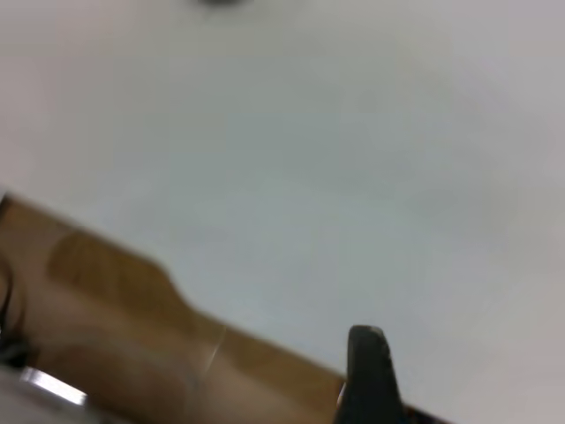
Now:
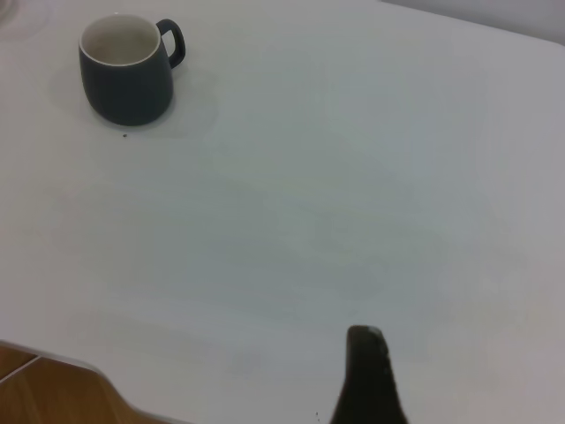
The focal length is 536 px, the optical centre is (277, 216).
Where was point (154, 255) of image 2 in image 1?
[220, 155]
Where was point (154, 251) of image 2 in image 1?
[221, 150]
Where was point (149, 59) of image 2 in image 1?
out of view
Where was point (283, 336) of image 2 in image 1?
[338, 256]
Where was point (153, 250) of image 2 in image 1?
[219, 149]
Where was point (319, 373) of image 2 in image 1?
[367, 297]
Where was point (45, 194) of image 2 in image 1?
[118, 75]
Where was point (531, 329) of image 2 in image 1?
out of view
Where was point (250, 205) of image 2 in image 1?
[324, 113]
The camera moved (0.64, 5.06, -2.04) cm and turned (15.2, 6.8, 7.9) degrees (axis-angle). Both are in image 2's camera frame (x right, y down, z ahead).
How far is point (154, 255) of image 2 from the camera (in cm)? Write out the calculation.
In image 1: (220, 155)
Lens distortion: small
Without the rotation = (220, 155) rotated by (-15.2, -6.8, -7.9) degrees = (156, 311)
Shift in y = 311 - 255 = 56 px
Pixels from centre = 311 - 216 = 95 px
Depth = (focal length × move down - pixels from centre × move ahead) / shift = (536 × 5.06 - 95 × (-2.04)) / 56 = (2712.16 - (-193.8)) / 56 = 2905.96 / 56 = 51.9 cm
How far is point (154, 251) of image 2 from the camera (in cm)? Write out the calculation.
In image 1: (221, 150)
Lens distortion: small
Without the rotation = (221, 150) rotated by (-15.2, -6.8, -7.9) degrees = (156, 306)
Shift in y = 306 - 251 = 55 px
Pixels from centre = 306 - 216 = 90 px
Depth = (focal length × move down - pixels from centre × move ahead) / shift = (536 × 5.06 - 90 × (-2.04)) / 55 = (2712.16 - (-183.6)) / 55 = 2895.76 / 55 = 52.7 cm
